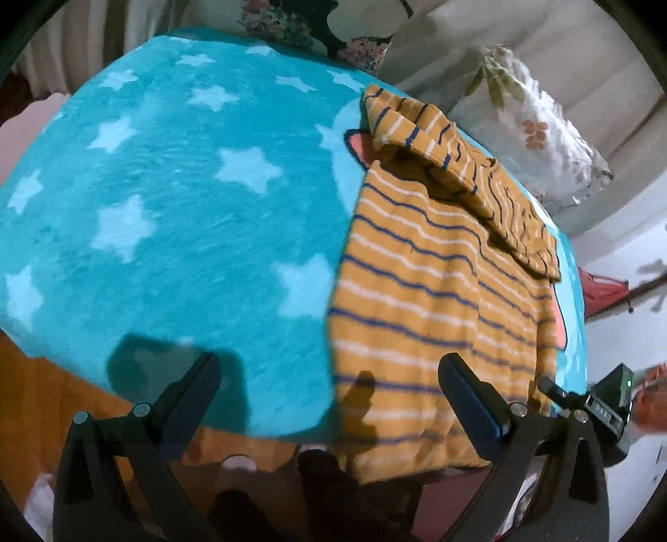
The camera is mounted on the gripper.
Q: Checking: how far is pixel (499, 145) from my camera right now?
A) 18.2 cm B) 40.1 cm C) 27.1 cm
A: B
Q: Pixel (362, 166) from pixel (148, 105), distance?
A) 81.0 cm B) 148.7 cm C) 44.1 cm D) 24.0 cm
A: D
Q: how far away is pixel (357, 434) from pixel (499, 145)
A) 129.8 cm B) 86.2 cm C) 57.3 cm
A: C
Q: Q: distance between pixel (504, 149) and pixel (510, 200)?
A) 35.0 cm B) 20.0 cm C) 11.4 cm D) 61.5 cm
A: B
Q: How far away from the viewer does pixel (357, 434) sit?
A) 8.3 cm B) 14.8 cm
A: B
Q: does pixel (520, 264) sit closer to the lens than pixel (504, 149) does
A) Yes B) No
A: A
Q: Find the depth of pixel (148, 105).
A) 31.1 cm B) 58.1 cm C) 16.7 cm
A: C
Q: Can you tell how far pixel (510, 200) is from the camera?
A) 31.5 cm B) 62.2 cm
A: A
